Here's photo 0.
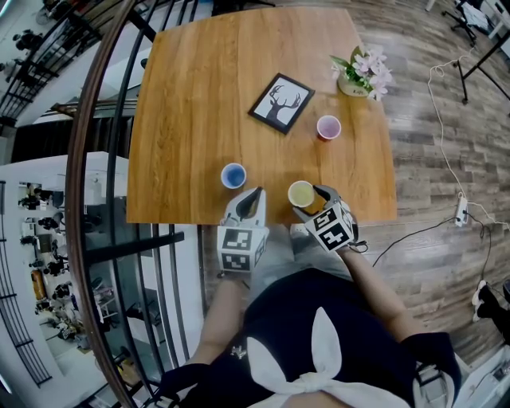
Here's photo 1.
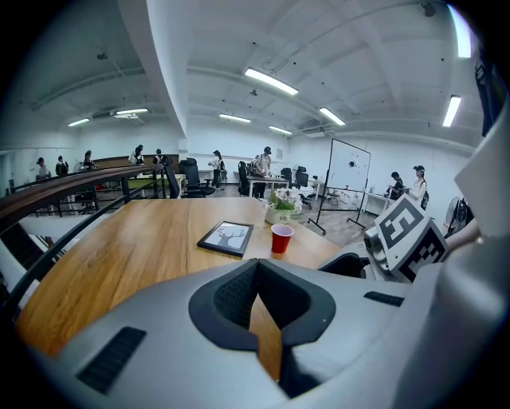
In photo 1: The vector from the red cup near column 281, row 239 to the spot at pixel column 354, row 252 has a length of 0.2 meters.
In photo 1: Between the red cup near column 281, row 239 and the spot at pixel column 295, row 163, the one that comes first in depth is the red cup near column 281, row 239.
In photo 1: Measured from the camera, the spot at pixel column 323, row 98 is 2.9 meters away.
